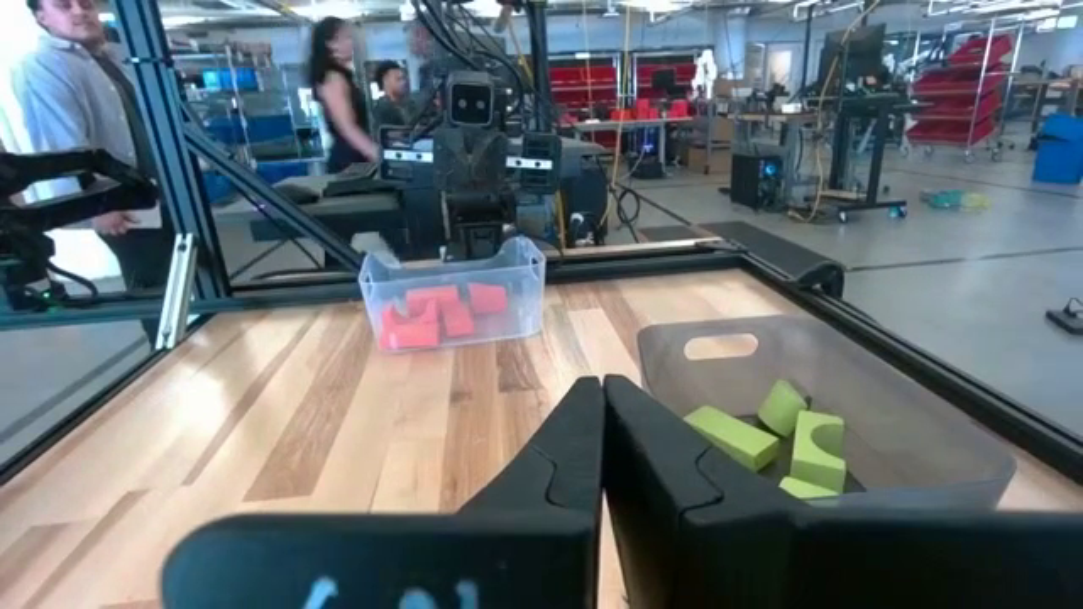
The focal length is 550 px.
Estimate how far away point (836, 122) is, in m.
4.463
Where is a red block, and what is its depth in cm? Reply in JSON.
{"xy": [486, 295], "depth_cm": 57.3}
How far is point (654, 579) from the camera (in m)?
0.069
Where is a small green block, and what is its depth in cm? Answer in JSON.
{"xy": [784, 403], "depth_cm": 39.9}
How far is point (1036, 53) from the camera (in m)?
4.642
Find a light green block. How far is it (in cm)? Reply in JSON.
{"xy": [747, 442], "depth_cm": 37.0}
